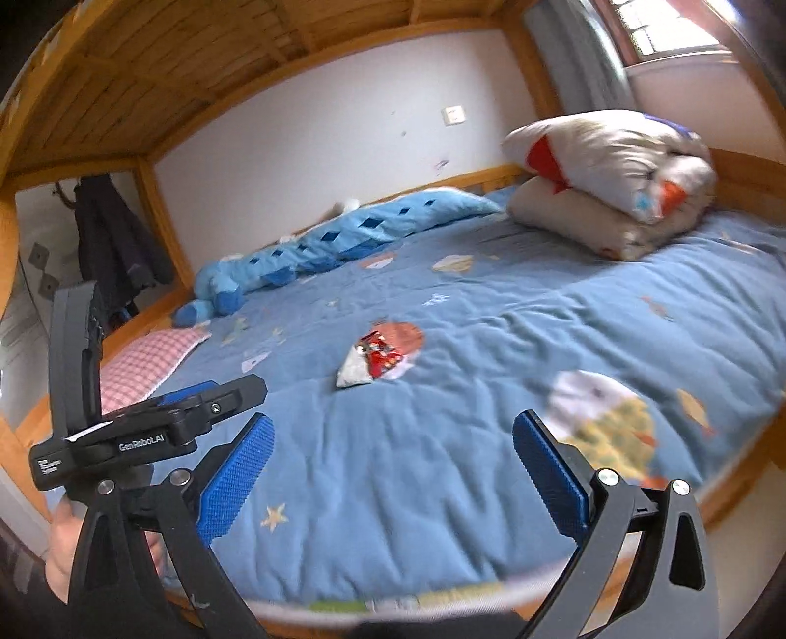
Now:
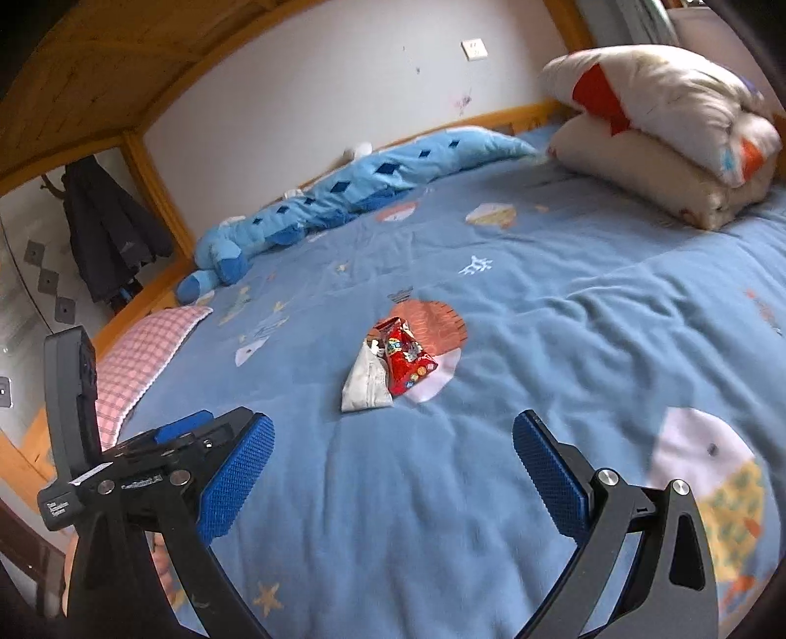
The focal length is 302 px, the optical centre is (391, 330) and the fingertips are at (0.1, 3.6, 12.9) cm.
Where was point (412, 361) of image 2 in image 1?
[386, 355]
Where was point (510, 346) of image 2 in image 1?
[452, 345]
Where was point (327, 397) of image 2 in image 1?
[324, 385]
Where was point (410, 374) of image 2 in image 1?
[384, 362]
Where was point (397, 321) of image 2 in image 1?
[376, 333]
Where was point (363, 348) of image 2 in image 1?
[352, 349]
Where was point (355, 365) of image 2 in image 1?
[347, 359]
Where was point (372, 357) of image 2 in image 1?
[358, 355]
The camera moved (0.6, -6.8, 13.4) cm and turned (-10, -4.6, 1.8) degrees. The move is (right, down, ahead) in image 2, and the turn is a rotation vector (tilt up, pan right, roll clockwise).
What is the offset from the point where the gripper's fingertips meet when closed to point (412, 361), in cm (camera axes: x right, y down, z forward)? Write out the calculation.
Same point in image 1: (386, 355)
Lens distortion: small
Corrected for the turn = (386, 355) rotated by (10, 4.6, -1.8) degrees = (410, 302)
Parallax in y = 302 - 361 = -59 px
Pixels from centre = 302 - 330 = -28 px
Depth = (focal length * move down - pixels from centre * move ahead) / parallax = (302 * (-6.8) - (-28) * 13.4) / (-59) = (-2053.6 - (-375.2)) / (-59) = -1678.4 / (-59) = 28.4 cm
Right of the camera = (x - centre x) * depth / focal length = (412 - 391) * 28.4 / 302 = 2.0 cm
Down from the camera = (y - centre y) * depth / focal length = (361 - 330) * 28.4 / 302 = 2.9 cm
Offset = (right, down, depth) - fingertips = (2.0, 2.9, 28.4) - (0.1, 3.6, 12.9) = (1.9, -0.7, 15.5) cm
Between the fingers? no
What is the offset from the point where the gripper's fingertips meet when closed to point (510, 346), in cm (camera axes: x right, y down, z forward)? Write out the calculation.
Same point in image 1: (452, 345)
Lens distortion: small
Corrected for the turn = (452, 345) rotated by (10, 4.6, -1.8) degrees = (478, 289)
Parallax in y = 289 - 346 = -57 px
Pixels from centre = 289 - 330 = -41 px
Depth = (focal length * move down - pixels from centre * move ahead) / parallax = (302 * (-6.8) - (-41) * 13.4) / (-57) = (-2053.6 - (-549.4)) / (-57) = -1504.2 / (-57) = 26.4 cm
Right of the camera ~ 11.0 cm
Down from the camera ~ 1.4 cm
Offset = (right, down, depth) - fingertips = (11.0, 1.4, 26.4) - (0.1, 3.6, 12.9) = (10.9, -2.2, 13.5) cm
Between the fingers? no
